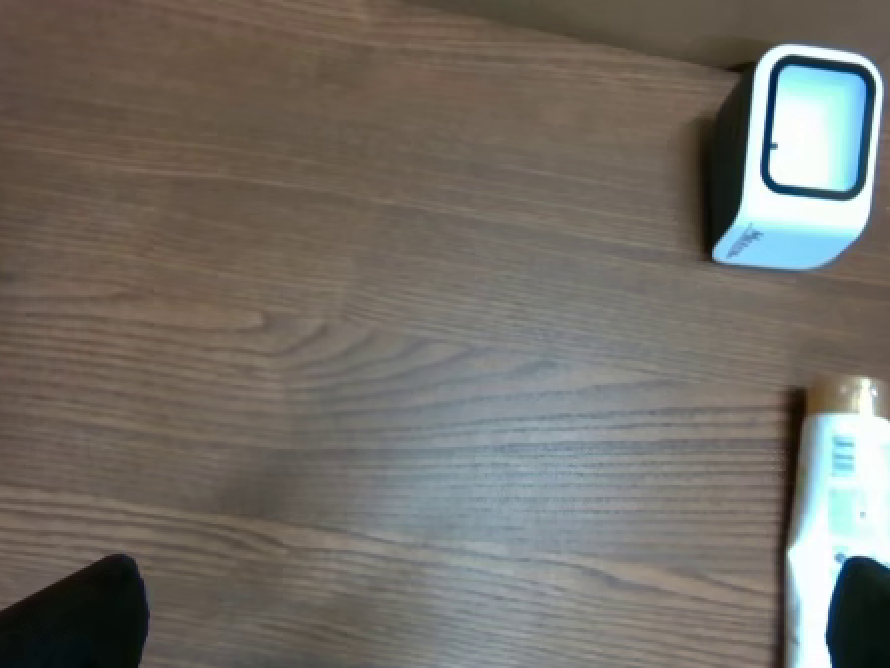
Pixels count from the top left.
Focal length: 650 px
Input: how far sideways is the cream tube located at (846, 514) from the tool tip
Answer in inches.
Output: right 8.9 in
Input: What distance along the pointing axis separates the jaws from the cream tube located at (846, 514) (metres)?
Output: ~0.248 m
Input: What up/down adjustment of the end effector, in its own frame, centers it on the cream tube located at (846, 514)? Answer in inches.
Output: down 7.4 in
